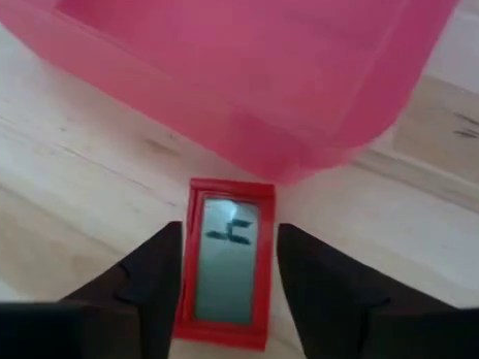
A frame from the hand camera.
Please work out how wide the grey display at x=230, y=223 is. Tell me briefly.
2.0 cm

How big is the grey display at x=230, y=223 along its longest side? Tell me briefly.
Around 4.4 cm long.

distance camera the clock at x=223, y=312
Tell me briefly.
11.8 cm.

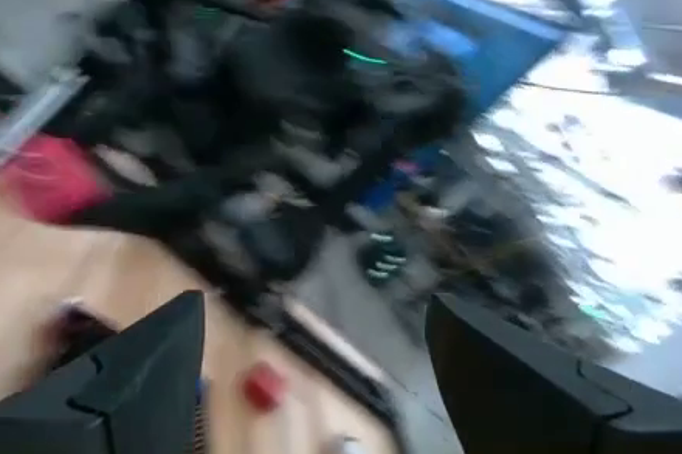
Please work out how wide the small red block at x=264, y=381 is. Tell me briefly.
5.0 cm

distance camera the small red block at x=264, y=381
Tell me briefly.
61.3 cm.

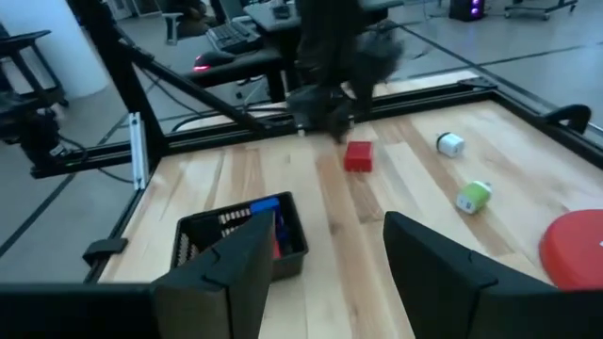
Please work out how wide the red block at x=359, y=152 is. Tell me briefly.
4.3 cm

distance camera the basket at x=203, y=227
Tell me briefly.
39.7 cm.

